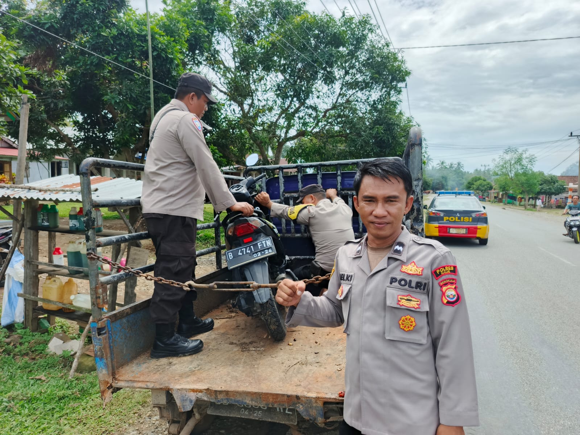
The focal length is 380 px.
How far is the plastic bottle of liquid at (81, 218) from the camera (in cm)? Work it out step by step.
Opposite edges: (80, 207), (82, 231)
True span ≈ 26.3 cm
Apparent span = √((82 - 80)² + (231 - 207)²) = 24 px
Distance from the camera = focal length × true span / apparent span = 380 × 26.3 / 24 = 416.4 cm
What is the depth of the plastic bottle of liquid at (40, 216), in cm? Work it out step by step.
Opposite edges: (40, 203), (39, 226)
True span ≈ 26.3 cm
Apparent span = √((40 - 39)² + (226 - 203)²) = 23 px
Distance from the camera = focal length × true span / apparent span = 380 × 26.3 / 23 = 434.5 cm
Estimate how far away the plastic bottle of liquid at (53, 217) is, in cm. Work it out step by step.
Opposite edges: (52, 204), (54, 228)
True span ≈ 28.4 cm
Apparent span = √((54 - 52)² + (228 - 204)²) = 24 px
Distance from the camera = focal length × true span / apparent span = 380 × 28.4 / 24 = 449.7 cm
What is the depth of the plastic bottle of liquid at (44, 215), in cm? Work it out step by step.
Opposite edges: (44, 203), (44, 226)
True span ≈ 26.5 cm
Apparent span = 226 - 203 = 23 px
Distance from the camera = focal length × true span / apparent span = 380 × 26.5 / 23 = 437.8 cm
